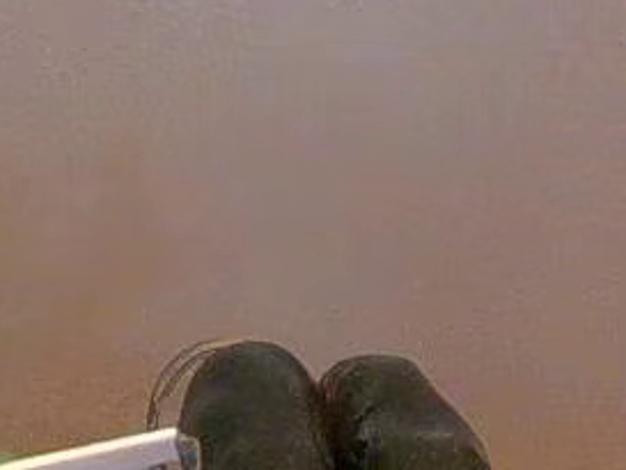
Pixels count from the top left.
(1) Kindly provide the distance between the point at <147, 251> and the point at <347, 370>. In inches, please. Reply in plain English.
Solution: Roughly 29.4 inches in a straight line.
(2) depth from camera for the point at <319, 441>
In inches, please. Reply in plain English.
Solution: 3.2 inches, roughly.
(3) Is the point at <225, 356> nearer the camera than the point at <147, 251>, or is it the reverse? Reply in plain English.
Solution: The point at <225, 356>, I think.
